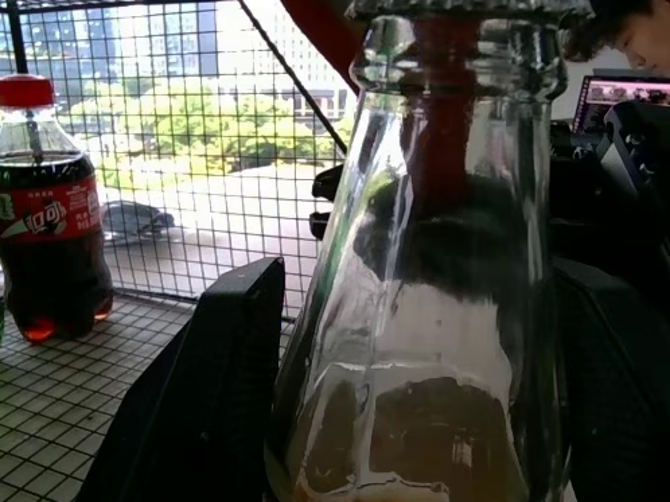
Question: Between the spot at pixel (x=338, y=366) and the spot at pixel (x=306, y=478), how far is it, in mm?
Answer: approximately 16 mm

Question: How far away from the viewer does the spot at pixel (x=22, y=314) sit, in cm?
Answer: approximately 32.6 cm

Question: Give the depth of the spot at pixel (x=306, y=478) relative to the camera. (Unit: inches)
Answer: approximately 2.9 in

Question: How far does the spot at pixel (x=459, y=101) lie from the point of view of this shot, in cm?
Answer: approximately 7.0 cm

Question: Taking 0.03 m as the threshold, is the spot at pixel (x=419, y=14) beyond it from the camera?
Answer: yes

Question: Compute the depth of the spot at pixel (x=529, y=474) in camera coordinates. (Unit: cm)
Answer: approximately 7.3 cm

